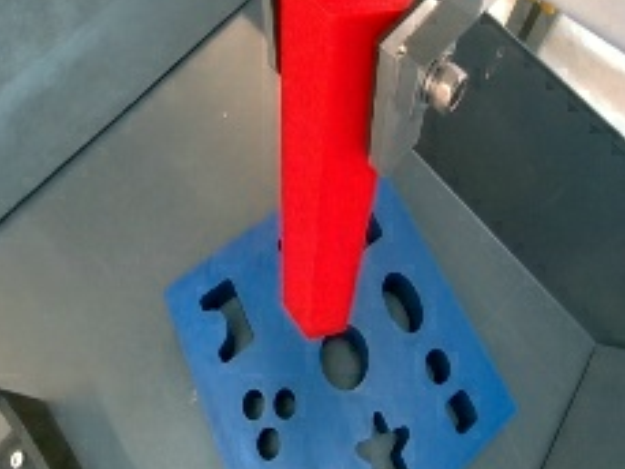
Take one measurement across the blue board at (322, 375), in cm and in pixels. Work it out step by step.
Real size ≈ 23.5 cm
Edges: (209, 417), (468, 323)
Size in the image = sqrt((468 - 209)^2 + (417 - 323)^2) = 276 px
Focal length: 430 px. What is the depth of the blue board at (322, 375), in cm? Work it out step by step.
Depth = focal length * real size / size in the image = 430 * 23.5 / 276 = 36.6 cm
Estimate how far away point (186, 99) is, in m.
0.513
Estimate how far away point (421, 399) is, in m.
0.364
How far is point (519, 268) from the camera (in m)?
0.461
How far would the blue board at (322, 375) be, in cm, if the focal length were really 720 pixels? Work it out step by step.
Depth = focal length * real size / size in the image = 720 * 23.5 / 276 = 61.3 cm
